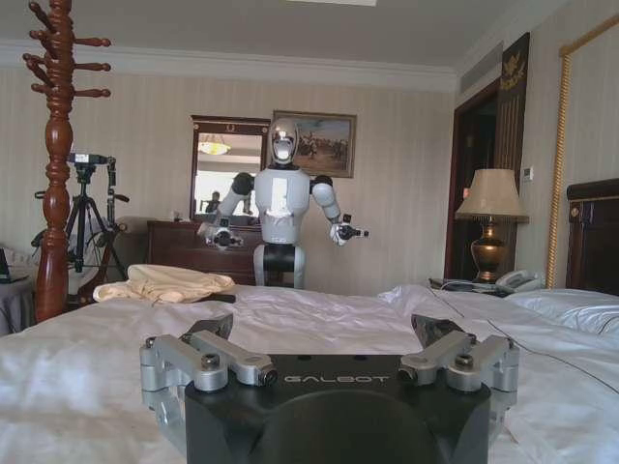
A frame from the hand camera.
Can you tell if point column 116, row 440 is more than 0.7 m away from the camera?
Nope.

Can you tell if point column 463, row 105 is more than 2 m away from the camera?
Yep.

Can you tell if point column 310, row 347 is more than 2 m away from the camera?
Nope.

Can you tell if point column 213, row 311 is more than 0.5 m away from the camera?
Yep.

